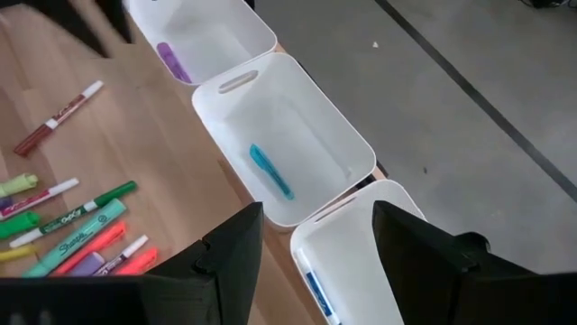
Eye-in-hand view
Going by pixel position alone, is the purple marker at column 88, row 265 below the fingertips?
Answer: yes
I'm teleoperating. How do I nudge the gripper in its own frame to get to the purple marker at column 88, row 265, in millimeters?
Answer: left 231 mm, down 156 mm, forward 155 mm
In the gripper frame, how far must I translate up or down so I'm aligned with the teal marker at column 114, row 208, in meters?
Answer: down 0.114 m
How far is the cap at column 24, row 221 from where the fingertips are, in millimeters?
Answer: 379 mm
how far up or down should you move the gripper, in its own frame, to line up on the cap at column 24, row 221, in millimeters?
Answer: down 118 mm
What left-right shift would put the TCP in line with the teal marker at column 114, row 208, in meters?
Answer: left 0.222 m
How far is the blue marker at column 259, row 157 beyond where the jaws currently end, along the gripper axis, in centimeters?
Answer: 26.5 cm
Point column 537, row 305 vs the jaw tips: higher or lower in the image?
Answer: lower
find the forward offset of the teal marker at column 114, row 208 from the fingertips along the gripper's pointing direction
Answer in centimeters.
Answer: 20.5 cm
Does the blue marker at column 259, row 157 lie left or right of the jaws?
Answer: left
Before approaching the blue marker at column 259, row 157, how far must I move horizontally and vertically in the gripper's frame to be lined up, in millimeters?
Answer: left 56 mm, down 72 mm
